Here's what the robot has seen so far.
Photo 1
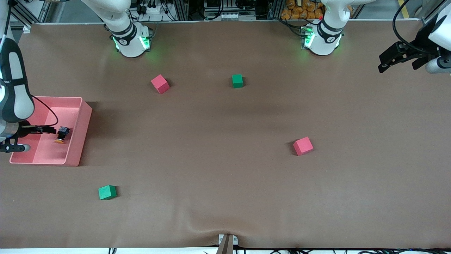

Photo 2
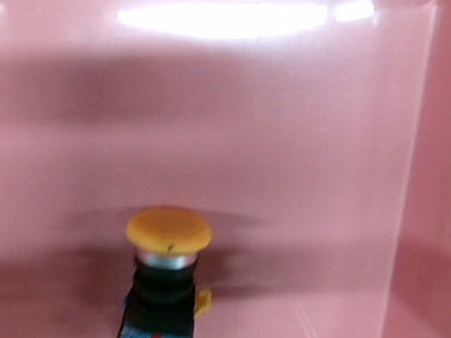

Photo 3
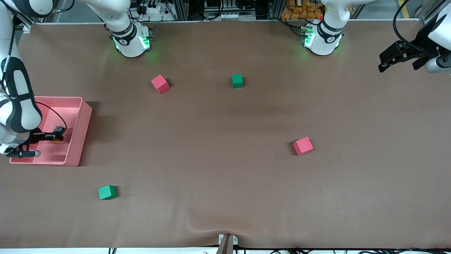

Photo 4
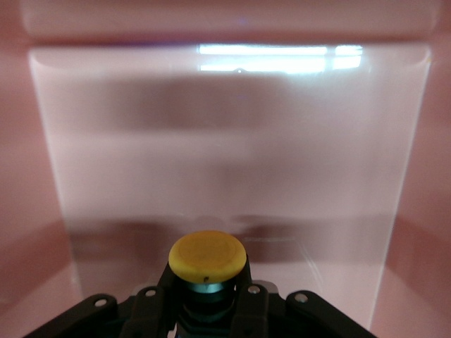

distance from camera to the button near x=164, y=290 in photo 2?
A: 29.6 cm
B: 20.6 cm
B

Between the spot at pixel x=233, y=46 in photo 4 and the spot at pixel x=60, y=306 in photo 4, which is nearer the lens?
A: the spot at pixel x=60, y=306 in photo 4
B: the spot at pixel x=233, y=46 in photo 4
B

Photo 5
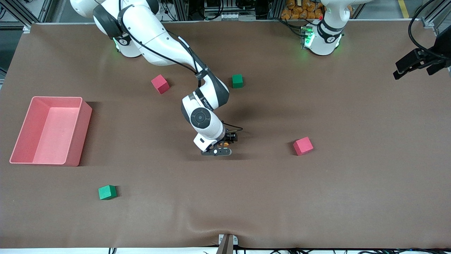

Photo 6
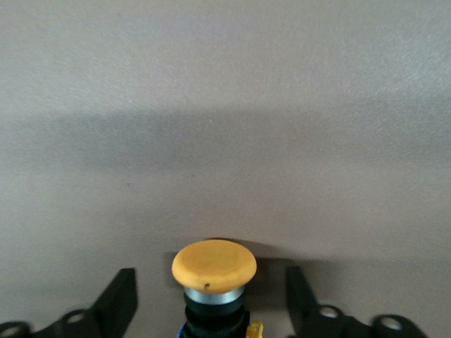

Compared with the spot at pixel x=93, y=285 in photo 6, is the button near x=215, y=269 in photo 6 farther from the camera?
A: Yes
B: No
B

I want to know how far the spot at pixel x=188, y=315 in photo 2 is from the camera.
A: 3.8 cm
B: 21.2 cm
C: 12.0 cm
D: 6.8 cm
B

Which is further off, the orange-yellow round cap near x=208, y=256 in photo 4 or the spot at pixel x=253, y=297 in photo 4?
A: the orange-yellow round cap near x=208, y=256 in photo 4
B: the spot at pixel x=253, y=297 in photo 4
A

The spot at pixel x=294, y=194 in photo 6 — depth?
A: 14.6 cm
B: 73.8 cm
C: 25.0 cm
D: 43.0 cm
A

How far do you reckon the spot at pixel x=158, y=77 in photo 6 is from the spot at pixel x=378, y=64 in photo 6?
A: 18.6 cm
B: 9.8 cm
B

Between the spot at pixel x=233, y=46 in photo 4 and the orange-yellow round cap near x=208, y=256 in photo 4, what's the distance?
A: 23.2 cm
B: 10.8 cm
B

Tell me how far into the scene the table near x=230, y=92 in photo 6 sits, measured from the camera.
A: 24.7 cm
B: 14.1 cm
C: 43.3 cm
B

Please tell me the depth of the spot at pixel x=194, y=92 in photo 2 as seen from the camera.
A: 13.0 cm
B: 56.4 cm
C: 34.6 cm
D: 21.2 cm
D

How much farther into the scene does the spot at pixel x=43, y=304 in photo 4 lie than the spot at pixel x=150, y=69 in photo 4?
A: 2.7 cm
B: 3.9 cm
A

